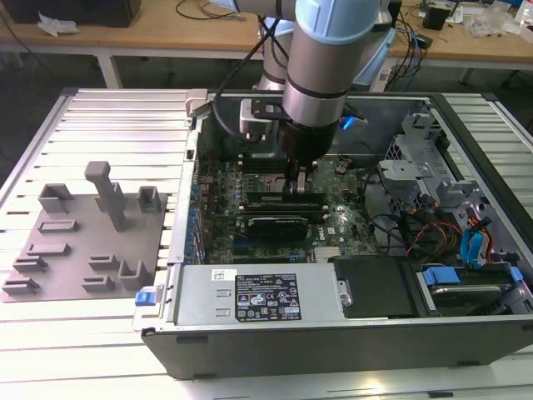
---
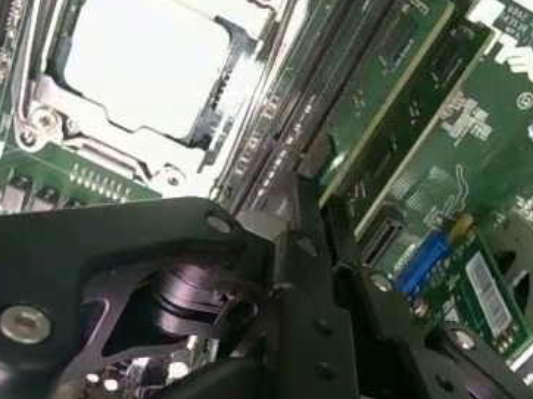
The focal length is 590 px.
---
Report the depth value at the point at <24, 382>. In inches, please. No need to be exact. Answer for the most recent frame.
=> 3
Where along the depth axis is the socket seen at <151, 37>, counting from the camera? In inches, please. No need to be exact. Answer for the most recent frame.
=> 7
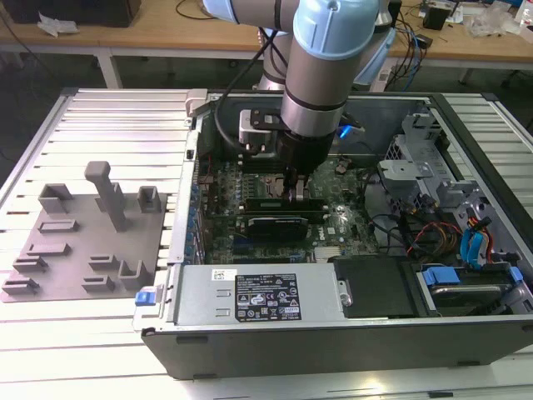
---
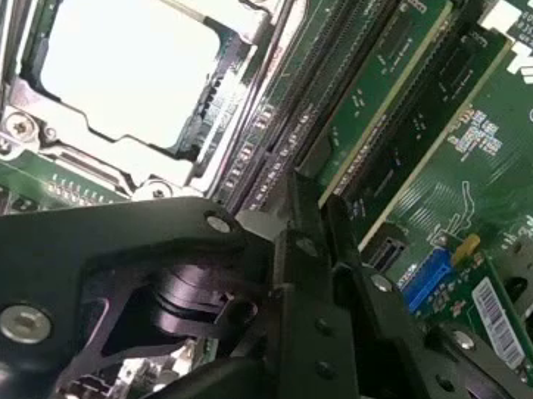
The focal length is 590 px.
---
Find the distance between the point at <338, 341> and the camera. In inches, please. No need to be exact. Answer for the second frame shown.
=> 4
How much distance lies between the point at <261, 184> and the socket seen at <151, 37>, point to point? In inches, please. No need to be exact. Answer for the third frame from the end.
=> 2
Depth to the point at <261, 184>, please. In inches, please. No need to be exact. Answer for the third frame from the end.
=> 8
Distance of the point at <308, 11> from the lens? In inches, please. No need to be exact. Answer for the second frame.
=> 7
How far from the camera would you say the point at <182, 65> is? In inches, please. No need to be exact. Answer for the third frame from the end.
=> 7
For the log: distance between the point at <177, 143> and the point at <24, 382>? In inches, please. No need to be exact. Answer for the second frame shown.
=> 5
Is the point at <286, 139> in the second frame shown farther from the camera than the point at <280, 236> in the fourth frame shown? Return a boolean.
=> True
